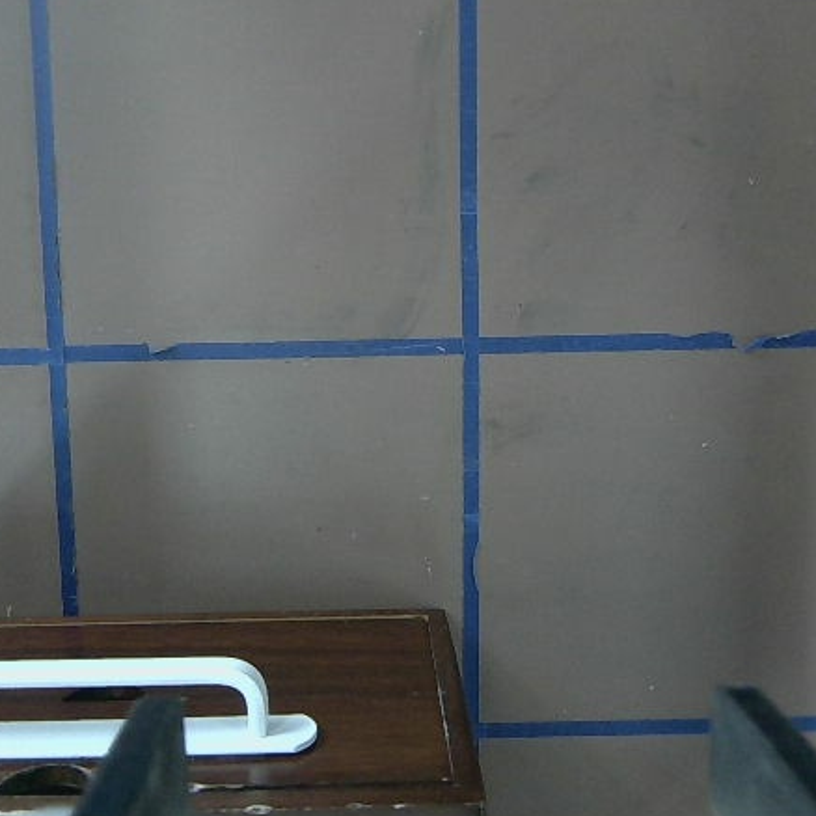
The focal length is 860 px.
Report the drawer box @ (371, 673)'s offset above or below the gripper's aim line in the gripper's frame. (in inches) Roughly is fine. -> 4 down
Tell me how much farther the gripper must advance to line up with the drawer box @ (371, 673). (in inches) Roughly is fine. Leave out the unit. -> 11
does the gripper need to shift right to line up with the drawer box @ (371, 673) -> No.
